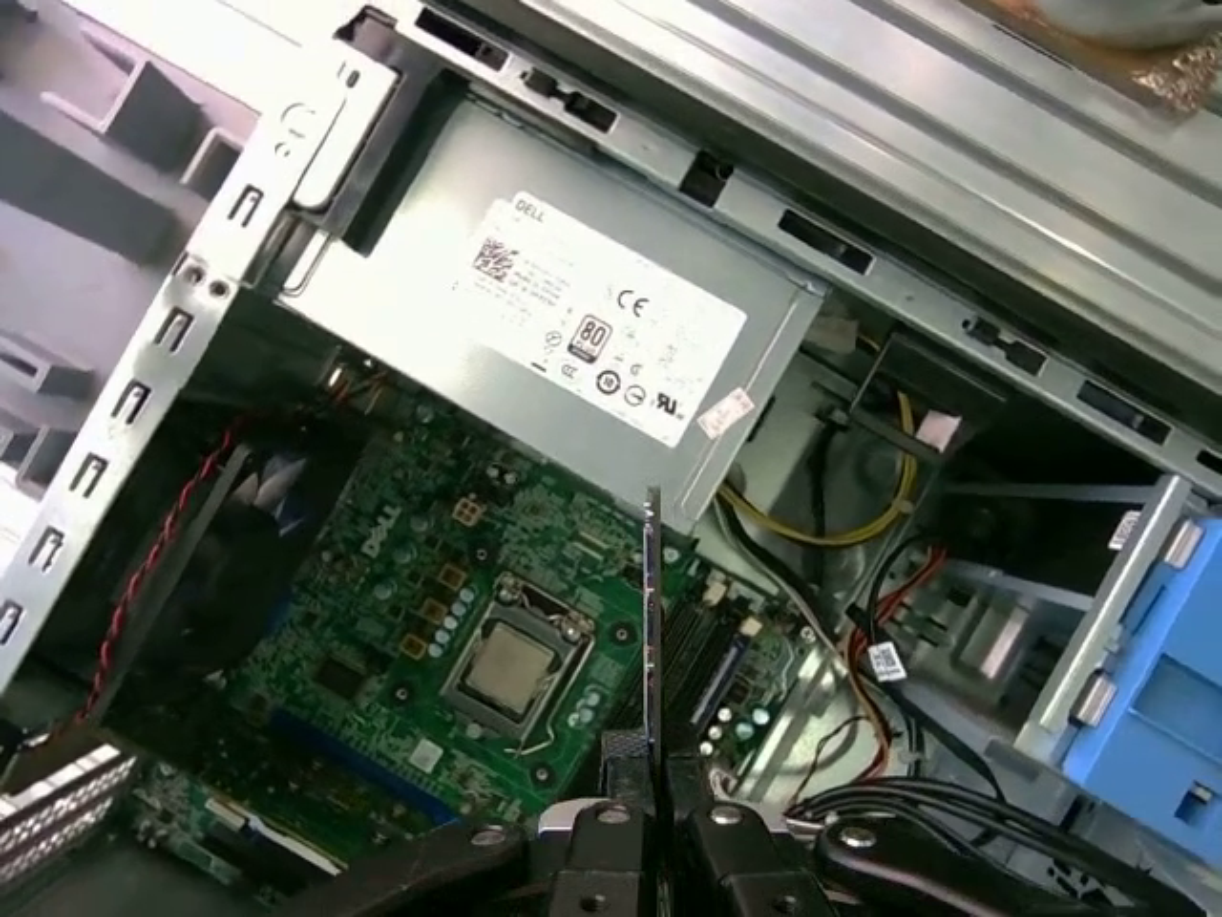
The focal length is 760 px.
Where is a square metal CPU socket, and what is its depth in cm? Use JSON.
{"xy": [510, 669], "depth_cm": 34.5}
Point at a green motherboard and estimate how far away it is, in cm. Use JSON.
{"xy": [403, 612], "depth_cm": 35.1}
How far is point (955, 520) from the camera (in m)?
0.339
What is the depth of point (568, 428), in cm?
21.1
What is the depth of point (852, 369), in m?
0.342
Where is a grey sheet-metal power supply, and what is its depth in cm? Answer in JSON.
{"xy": [556, 308], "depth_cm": 21.1}
